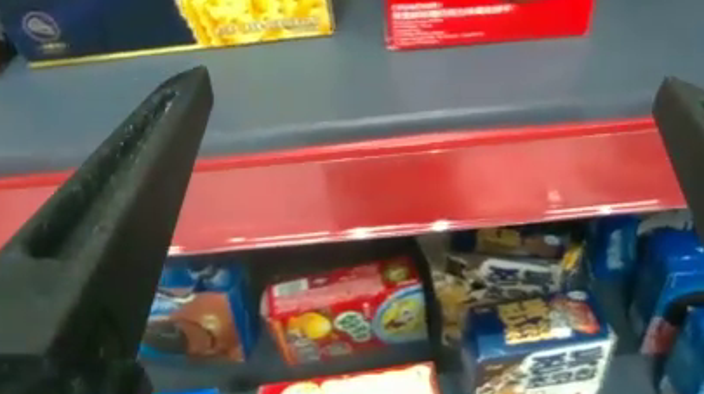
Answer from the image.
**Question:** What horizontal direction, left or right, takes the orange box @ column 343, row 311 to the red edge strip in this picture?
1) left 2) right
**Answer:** 2)

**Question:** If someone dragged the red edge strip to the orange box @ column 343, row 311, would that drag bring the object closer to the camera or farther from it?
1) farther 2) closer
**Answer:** 1)

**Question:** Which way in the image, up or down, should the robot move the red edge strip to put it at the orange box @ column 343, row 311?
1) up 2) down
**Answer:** 2)

